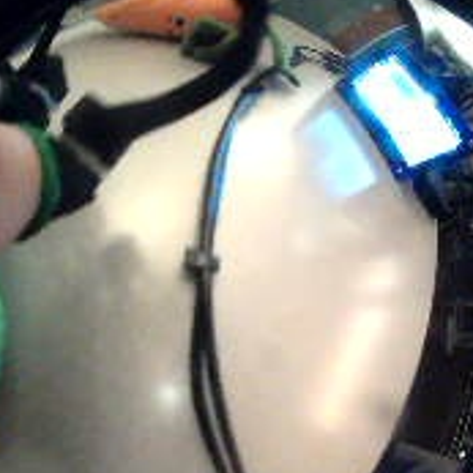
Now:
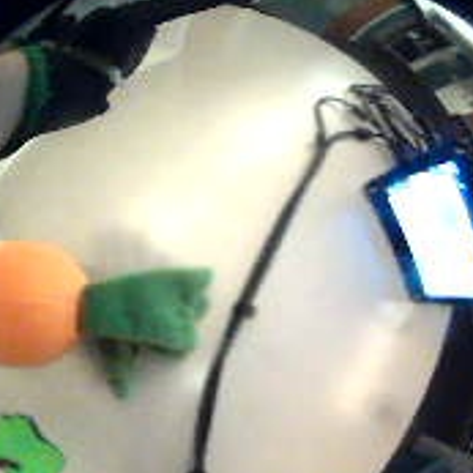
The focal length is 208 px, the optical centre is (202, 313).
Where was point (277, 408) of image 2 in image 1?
[254, 182]
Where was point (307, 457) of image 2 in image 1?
[315, 289]
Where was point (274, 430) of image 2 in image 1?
[255, 211]
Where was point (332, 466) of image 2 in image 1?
[353, 331]
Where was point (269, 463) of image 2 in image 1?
[255, 271]
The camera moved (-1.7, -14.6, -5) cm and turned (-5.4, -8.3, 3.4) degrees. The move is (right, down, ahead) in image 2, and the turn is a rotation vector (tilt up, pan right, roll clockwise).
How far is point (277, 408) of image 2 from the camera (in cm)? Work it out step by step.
Same point in image 1: (254, 182)
Lens distortion: too large to triangulate
Depth ≈ 13.4 cm
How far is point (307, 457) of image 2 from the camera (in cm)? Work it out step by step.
Same point in image 1: (315, 289)
Lens distortion: too large to triangulate
Depth ≈ 13.7 cm
